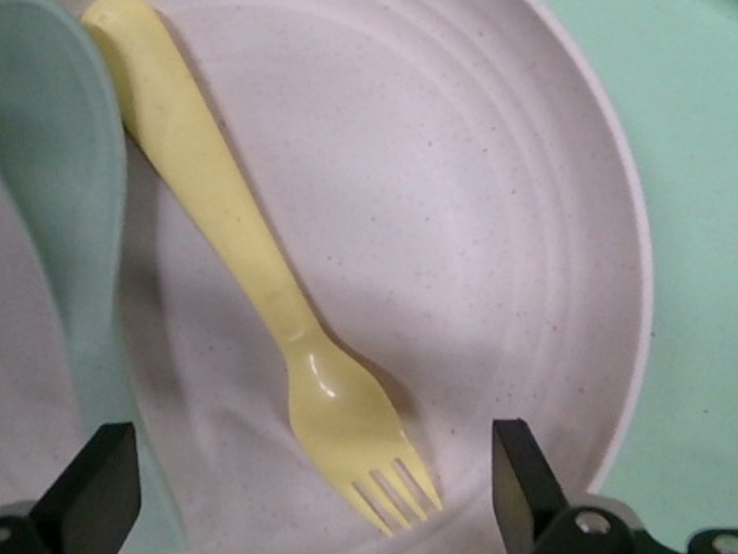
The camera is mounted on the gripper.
**Question:** If this photo were flipped left-to-right, would the yellow fork @ column 237, row 234 appear to the right or left of the grey-green spoon @ column 44, row 166?
**Answer:** left

**Question:** Which of the yellow fork @ column 237, row 234 or the grey-green spoon @ column 44, row 166 does not have the other one to its right, from the camera's view?
**Answer:** the yellow fork

